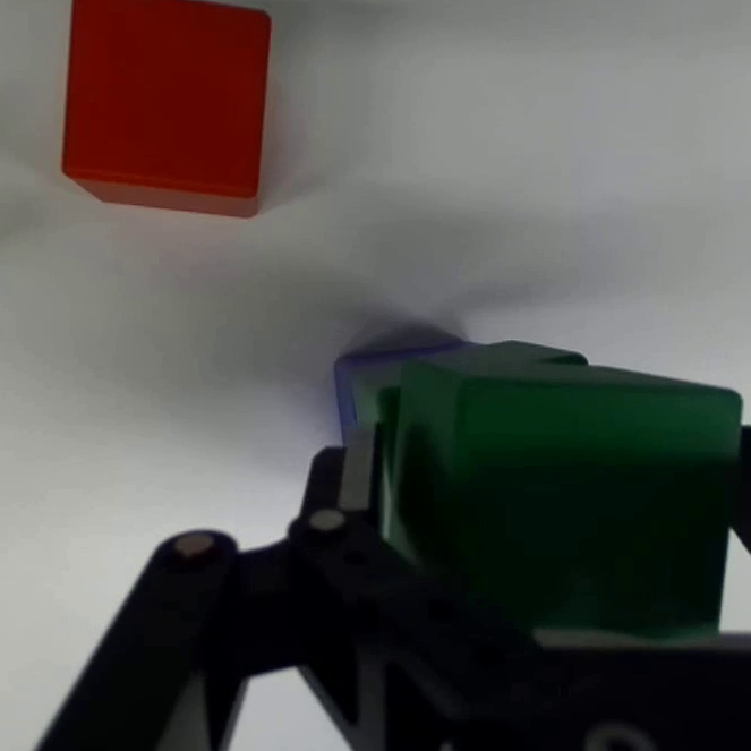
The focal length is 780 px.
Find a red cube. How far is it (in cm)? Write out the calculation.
Pixel: (167, 52)
Opposite edges: (66, 92), (264, 106)
Size in pixels = √((264 - 66)² + (106 - 92)²) = 198 px
Real size ≈ 5.0 cm
Depth = focal length × real size / size in pixels = 780 × 5.0 / 198 = 19.7 cm
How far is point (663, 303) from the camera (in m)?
0.288
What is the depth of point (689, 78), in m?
0.283
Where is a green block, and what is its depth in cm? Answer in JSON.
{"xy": [564, 460], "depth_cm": 12.9}
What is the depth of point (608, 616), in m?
0.133
